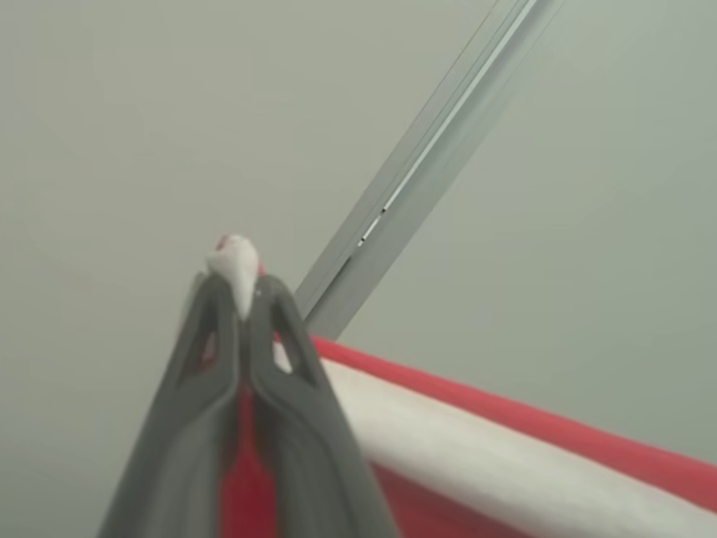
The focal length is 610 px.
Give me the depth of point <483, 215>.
68.5 cm.
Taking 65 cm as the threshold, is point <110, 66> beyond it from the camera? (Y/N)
N.
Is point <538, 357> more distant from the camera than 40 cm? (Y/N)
Y.
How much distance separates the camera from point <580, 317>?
78.1 cm.
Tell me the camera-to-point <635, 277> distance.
78.9 cm.
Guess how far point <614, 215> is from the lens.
74.3 cm.
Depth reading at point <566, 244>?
73.6 cm.
